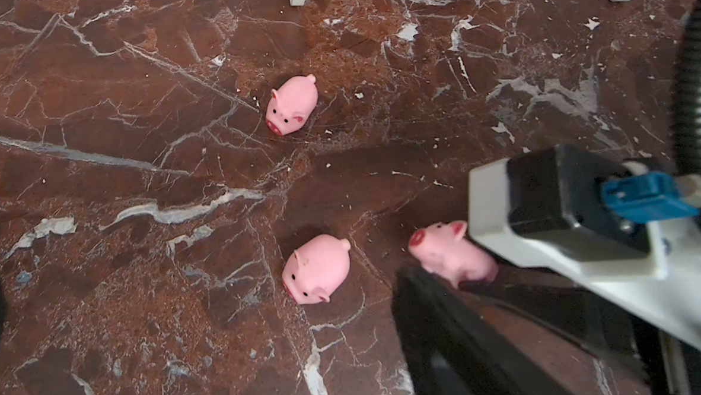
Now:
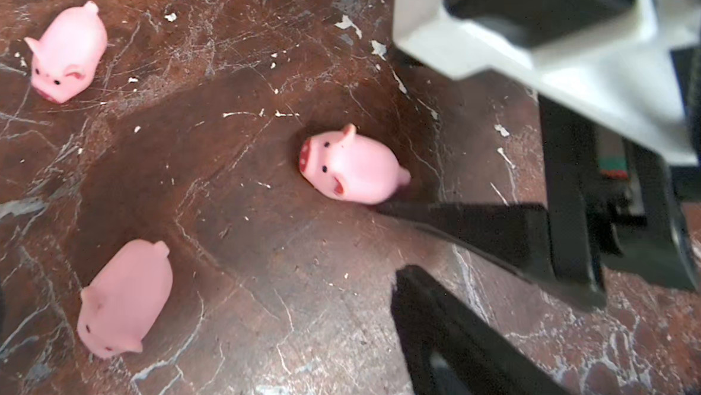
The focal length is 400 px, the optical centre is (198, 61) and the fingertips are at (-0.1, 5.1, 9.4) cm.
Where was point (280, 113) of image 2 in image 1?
[437, 182]
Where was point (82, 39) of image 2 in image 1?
[304, 97]
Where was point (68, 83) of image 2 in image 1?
[292, 123]
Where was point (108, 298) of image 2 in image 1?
[309, 261]
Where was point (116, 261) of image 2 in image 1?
[313, 243]
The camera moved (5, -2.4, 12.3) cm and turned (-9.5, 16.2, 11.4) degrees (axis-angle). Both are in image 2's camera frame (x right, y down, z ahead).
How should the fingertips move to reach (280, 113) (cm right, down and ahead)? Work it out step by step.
Match in image 1: (437, 182)
Lens distortion: small, but non-square pixels can throw off triangulation
Estimated depth ≈ 22.5 cm
Right of the camera = (x - centre x) × depth / focal length = (280 - 198) × 22.5 / 400 = 4.6 cm
Down from the camera = (y - centre y) × depth / focal length = (113 - 61) × 22.5 / 400 = 2.9 cm
From the fingertips = (right, down, depth) - fingertips = (4.6, 2.9, 22.5) - (-0.1, 5.1, 9.4) = (4.7, -2.2, 13.1) cm
Would closing now pinch that exact spot? no
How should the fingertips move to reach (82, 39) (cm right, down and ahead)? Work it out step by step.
Match in image 1: (304, 97)
Lens distortion: small
Without the rotation = (304, 97) rotated by (9.5, -16.2, -11.4) degrees = (187, 21)
Parallax in x = 187 - 82 = 105 px
Pixels from centre = 187 - 198 = -11 px
Depth = (focal length × move right - pixels from centre × move ahead) / parallax = (400 × 5 - (-11) × 12.3) / 105 = (2000 - (-135.3)) / 105 = 2135.3 / 105 = 20.3 cm
Right of the camera = (x - centre x) × depth / focal length = (82 - 198) × 20.3 / 400 = -5.9 cm
Down from the camera = (y - centre y) × depth / focal length = (39 - 61) × 20.3 / 400 = -1.1 cm
From the fingertips = (right, down, depth) - fingertips = (-5.9, -1.1, 20.3) - (-0.1, 5.1, 9.4) = (-5.8, -6.2, 10.9) cm
Would closing now pinch that exact spot? no
